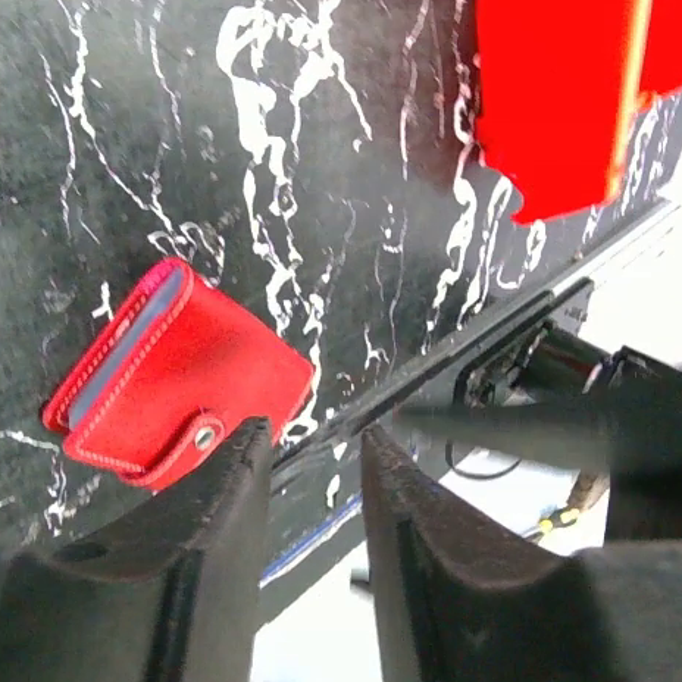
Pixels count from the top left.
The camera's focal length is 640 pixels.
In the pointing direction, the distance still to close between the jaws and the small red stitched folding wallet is 2.6 in.
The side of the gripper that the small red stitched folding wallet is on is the left.
